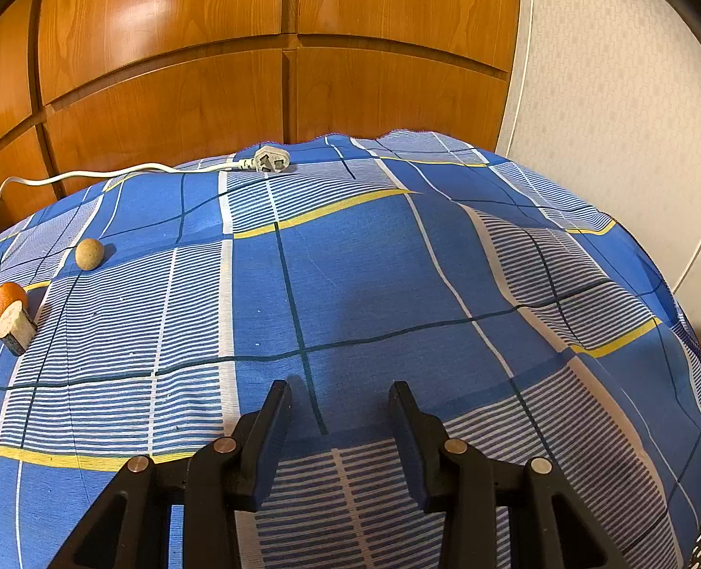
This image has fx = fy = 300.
(1) Which is closest to the camera between the small tan ball at (89, 253) and pixel (230, 74)?
Solution: small tan ball at (89, 253)
(2) What's the depth of the plug at (271, 160) in this frame, in cm? No need to be exact. Digits only.
Solution: 27
(3) Now determine: pixel (402, 545) or pixel (169, 361), which is farther from the camera?
Solution: pixel (169, 361)
(4) Tell me the distance between the camera and pixel (276, 560). Measure in cm. No need to be exact. Digits only.
Solution: 6
(5) At what distance from the camera does pixel (346, 401) appear, in cm? No need to be exact. Digits only.
Solution: 12
(6) Which of pixel (425, 89) and pixel (364, 369) is the camera farther from?
Solution: pixel (425, 89)
(7) Q: distance between the small tan ball at (89, 253) and the plug at (271, 160), in cm? No need to be exact. Digits only.
Solution: 19
